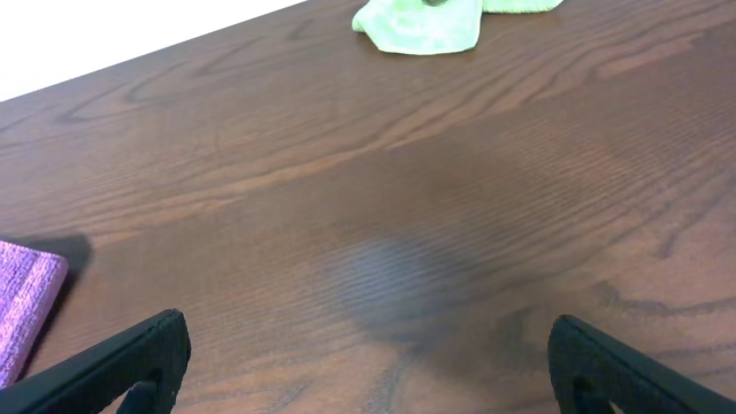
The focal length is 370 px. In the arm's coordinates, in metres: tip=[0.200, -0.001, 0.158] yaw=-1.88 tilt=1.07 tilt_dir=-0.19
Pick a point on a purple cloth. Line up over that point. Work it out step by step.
Purple cloth: at (31, 269)
Going straight down, the gripper lands: below the picture
Offset right in the picture ~ -0.321 m
Offset up in the picture ~ 0.112 m
Picture right, in the arm's axes = (cos(yaw), sin(yaw)) = (cos(-1.88), sin(-1.88)) = (-0.304, -0.953)
Picture up, in the arm's axes = (-sin(yaw), cos(yaw)) = (0.953, -0.304)
Move = offset right * picture right + offset up * picture up = -0.321 * (-0.304, -0.953) + 0.112 * (0.953, -0.304) = (0.204, 0.272) m
Goal = tip + move = (0.200, -0.001) + (0.204, 0.272) = (0.404, 0.271) m
Length of the move = sqrt(0.204**2 + 0.272**2) = 0.340 m
Lined up before moving (within 0.02 m)? 0.340 >= 0.02, so no
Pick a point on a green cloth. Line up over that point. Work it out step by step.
Green cloth: at (409, 28)
Going straight down, the gripper lands: below the picture
Offset right in the picture ~ 0.020 m
Offset up in the picture ~ 0.404 m
Picture right, in the arm's axes = (cos(yaw), sin(yaw)) = (cos(-1.88), sin(-1.88)) = (-0.304, -0.953)
Picture up, in the arm's axes = (-sin(yaw), cos(yaw)) = (0.953, -0.304)
Move = offset right * picture right + offset up * picture up = 0.020 * (-0.304, -0.953) + 0.404 * (0.953, -0.304) = (0.379, -0.142) m
Goal = tip + move = (0.200, -0.001) + (0.379, -0.142) = (0.579, -0.143) m
Length of the move = sqrt(0.379**2 + (-0.142)**2) = 0.405 m
Lined up before moving (within 0.02 m)? 0.405 >= 0.02, so no
